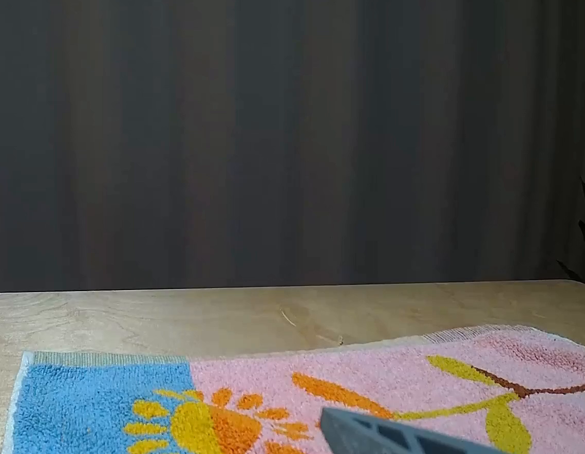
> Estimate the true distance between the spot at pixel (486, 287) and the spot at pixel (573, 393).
23.3 cm
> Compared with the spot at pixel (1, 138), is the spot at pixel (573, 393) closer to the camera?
Yes
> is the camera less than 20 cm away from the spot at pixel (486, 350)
No
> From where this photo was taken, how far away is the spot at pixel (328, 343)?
38.3 cm
